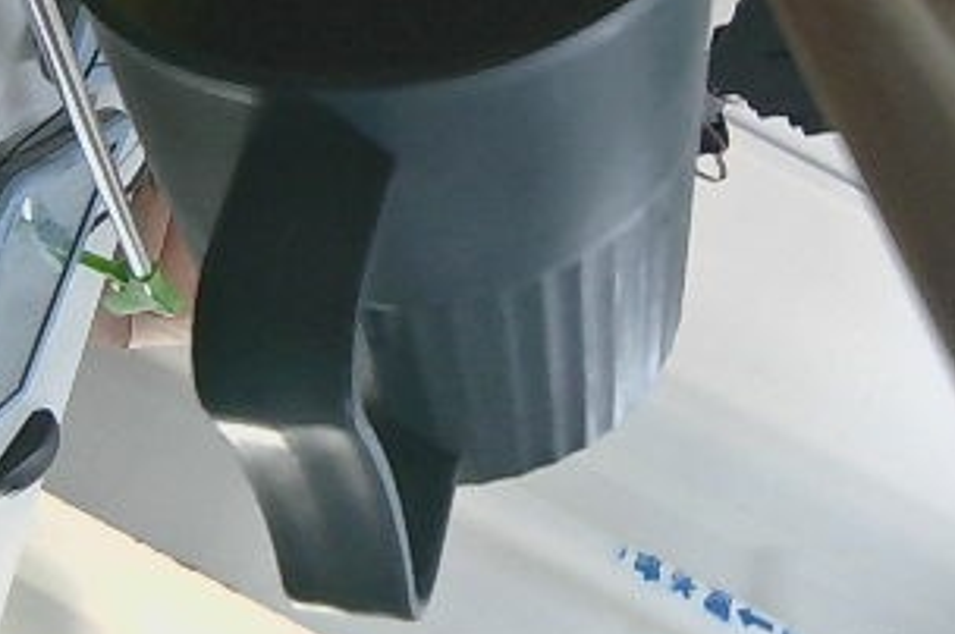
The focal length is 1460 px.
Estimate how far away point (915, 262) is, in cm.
8.6
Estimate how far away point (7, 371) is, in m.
1.25
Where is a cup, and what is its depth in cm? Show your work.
Position in the image: (472, 290)
Endpoints: (174, 210), (706, 37)
Span in the image = sqrt((706 - 174)^2 + (210 - 37)^2) = 559 px
Real span: about 6.6 cm
Depth = focal length * real span / span in the image = 1460 * 6.6 / 559 = 17.2 cm
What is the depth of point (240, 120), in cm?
15.2
